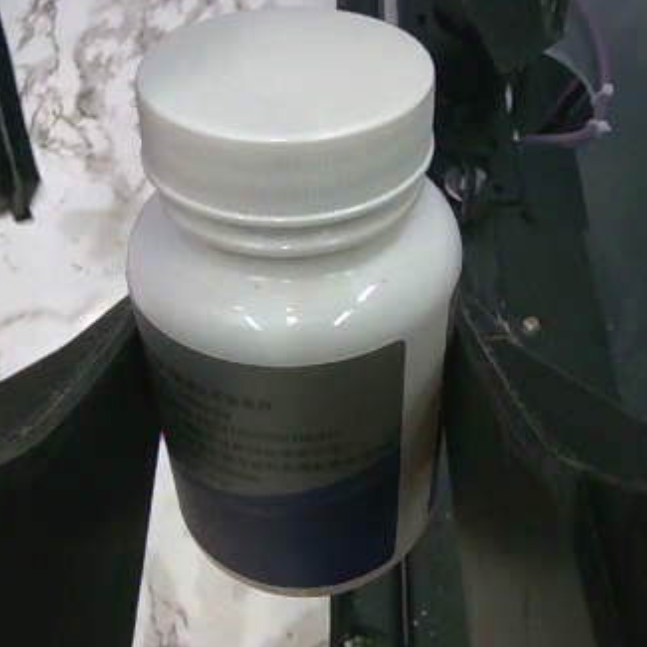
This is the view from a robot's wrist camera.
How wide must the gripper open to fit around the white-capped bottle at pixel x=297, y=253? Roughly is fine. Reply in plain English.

Maybe 4 cm.

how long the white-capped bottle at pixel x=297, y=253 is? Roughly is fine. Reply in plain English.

Around 9 cm long.

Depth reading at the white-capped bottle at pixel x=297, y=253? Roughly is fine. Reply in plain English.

It's roughly 9 cm from the lens.

